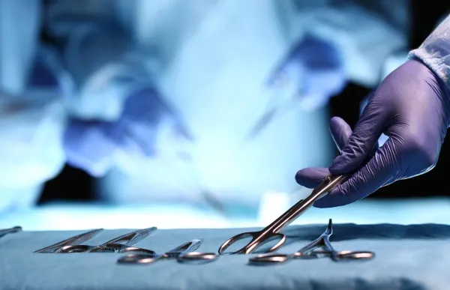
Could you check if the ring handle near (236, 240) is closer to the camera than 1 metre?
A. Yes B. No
A
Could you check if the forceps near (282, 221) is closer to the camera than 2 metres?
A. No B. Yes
B
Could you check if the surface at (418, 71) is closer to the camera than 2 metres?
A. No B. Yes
B
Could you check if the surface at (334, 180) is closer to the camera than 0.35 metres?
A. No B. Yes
A
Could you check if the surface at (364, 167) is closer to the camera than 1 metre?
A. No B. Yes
B
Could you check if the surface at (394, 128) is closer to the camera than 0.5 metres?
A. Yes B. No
B
